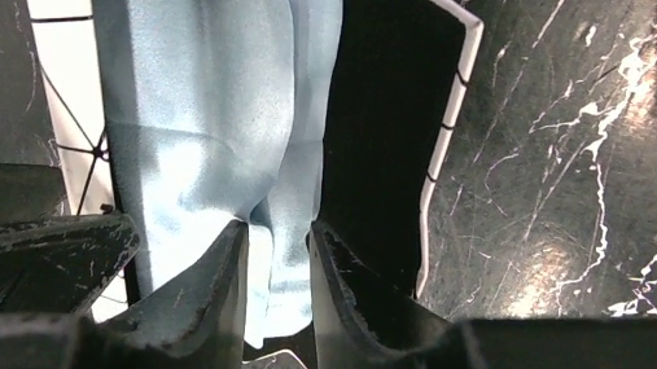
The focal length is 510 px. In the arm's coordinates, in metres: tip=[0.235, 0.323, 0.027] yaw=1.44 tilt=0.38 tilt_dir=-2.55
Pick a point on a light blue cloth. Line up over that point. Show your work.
Light blue cloth: pixel (218, 45)
Spot straight below the gripper: (282, 226)
Offset right in the image ≈ -0.016 m
Offset up in the image ≈ 0.054 m
Image right, in the arm's axes = (cos(yaw), sin(yaw)) = (cos(1.44), sin(1.44)) = (0.130, 0.991)
Image up, in the arm's axes = (-sin(yaw), cos(yaw)) = (-0.991, 0.130)
Move = offset right · image right + offset up · image up = -0.016 · (0.130, 0.991) + 0.054 · (-0.991, 0.130) = (-0.056, -0.009) m
New position = tip + move = (0.235, 0.323) + (-0.056, -0.009) = (0.179, 0.314) m
Length of the move = √((-0.056)² + (-0.009)²) = 0.057 m
Lined up already (within 0.02 m)? 0.057 ≥ 0.02, so no
